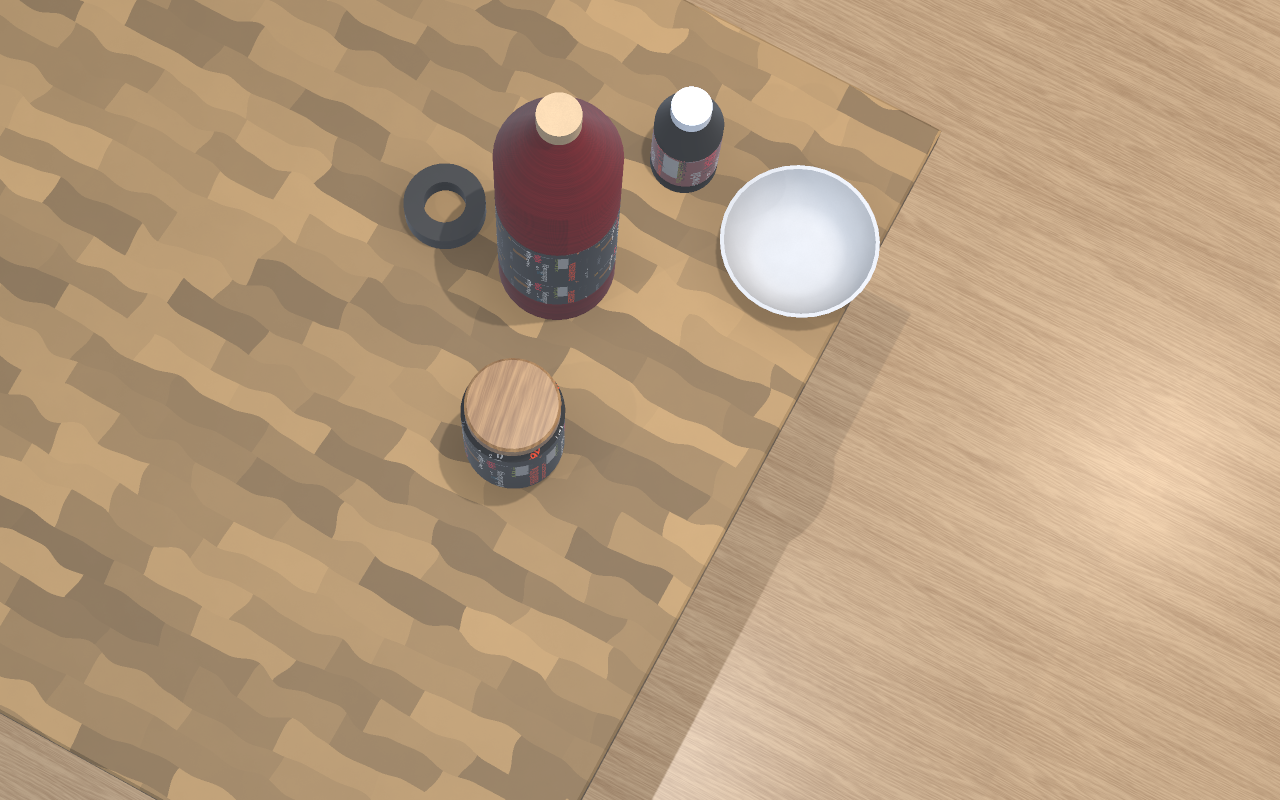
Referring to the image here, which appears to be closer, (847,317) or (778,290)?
(778,290)

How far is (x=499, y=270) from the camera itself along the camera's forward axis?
1950mm

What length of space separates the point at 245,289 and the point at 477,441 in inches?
9.66

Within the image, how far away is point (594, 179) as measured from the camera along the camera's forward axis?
171.7 centimetres

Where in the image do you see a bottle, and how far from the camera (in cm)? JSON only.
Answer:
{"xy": [557, 205], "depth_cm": 172.1}

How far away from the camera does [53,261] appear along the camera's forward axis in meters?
1.953

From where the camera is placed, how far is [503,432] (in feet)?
5.970

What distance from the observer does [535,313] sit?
1948mm

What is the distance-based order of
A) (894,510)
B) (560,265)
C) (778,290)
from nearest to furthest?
(560,265) → (778,290) → (894,510)

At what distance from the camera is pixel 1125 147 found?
281.7cm

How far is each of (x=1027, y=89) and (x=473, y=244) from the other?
1044mm

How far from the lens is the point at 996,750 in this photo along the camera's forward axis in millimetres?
2644

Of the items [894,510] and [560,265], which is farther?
[894,510]

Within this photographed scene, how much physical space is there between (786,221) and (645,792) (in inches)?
33.06

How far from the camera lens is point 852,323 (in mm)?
2755

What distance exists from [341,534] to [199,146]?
32.2 centimetres

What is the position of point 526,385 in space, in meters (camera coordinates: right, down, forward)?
(-0.080, -0.010, 1.829)

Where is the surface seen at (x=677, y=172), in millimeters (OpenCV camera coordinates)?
(28, -169, 1943)

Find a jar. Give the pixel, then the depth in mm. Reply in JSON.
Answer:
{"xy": [513, 423], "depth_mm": 1822}
